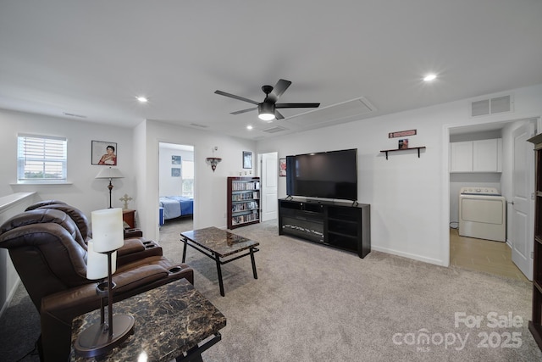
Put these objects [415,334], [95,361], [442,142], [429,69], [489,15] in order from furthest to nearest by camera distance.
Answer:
[442,142] > [429,69] > [415,334] > [489,15] > [95,361]

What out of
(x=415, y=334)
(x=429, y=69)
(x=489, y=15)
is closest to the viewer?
(x=489, y=15)

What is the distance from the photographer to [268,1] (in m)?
1.31

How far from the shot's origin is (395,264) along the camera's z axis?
120 inches

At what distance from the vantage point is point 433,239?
3084 millimetres

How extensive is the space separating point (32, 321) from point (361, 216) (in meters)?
4.07

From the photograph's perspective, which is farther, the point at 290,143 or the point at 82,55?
the point at 290,143

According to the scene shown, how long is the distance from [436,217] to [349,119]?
216 centimetres

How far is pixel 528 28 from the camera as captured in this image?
1.51m

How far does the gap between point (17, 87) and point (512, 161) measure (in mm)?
7196

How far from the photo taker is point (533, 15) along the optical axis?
1.40m

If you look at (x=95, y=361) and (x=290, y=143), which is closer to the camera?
(x=95, y=361)

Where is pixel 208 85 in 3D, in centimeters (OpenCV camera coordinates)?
(-77, -118, 246)

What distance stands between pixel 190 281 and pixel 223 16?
85.5 inches

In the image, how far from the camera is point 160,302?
1.19m

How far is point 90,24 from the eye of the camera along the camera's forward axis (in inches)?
58.7

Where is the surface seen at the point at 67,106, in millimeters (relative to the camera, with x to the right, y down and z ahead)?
(-3259, -1193, 3209)

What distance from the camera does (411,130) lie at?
328cm

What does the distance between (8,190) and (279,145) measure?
519 centimetres

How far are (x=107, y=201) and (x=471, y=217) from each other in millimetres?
7873

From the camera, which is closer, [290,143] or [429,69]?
[429,69]

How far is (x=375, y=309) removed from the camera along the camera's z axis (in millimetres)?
2051

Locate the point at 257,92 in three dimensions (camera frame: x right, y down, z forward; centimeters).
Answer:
(-18, -116, 264)
